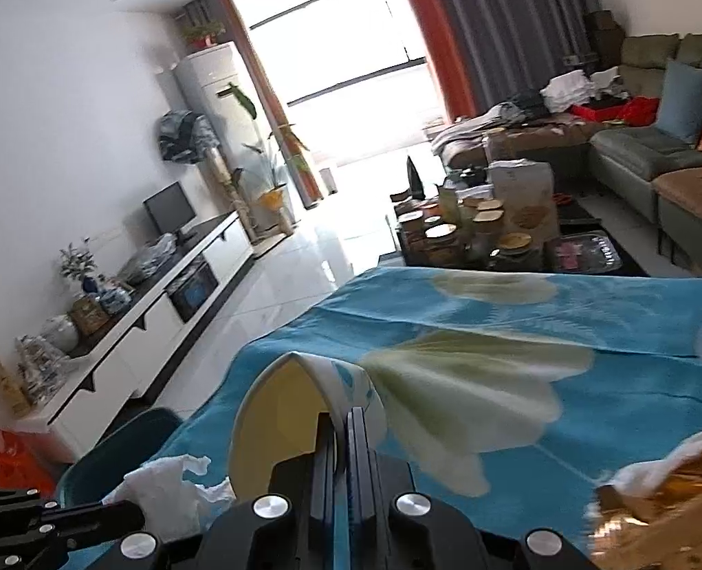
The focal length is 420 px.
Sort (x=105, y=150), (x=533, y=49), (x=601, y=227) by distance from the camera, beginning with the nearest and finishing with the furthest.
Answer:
(x=601, y=227), (x=105, y=150), (x=533, y=49)

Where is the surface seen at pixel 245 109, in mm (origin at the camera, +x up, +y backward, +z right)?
(1445, -3170, -845)

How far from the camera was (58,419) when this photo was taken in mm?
1302

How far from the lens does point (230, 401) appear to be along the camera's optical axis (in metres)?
0.33

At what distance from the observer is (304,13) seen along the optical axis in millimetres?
3392

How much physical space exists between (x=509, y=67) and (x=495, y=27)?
375mm

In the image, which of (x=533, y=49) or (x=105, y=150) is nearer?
(x=105, y=150)

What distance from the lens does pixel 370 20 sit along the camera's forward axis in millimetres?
3393

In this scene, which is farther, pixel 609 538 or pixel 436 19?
pixel 436 19

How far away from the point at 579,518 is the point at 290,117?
12.444ft

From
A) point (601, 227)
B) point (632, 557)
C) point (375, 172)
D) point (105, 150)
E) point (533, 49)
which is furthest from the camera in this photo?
point (375, 172)

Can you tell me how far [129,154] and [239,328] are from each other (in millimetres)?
1461

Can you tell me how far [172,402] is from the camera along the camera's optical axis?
178.3cm

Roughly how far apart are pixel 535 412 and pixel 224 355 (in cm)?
195.6

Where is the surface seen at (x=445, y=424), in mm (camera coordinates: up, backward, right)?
(-85, -246, 59)

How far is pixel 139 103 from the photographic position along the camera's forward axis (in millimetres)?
2644

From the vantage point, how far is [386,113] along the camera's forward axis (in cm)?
394.9

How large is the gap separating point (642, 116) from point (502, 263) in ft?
5.89

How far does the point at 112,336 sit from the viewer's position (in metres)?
1.69

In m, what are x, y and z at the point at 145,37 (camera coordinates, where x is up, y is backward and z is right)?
(2.118, -2.789, -1.672)

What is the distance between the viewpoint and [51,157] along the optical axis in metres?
1.85

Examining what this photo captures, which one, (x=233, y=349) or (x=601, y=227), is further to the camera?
(x=233, y=349)

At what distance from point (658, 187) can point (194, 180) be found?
10.019ft
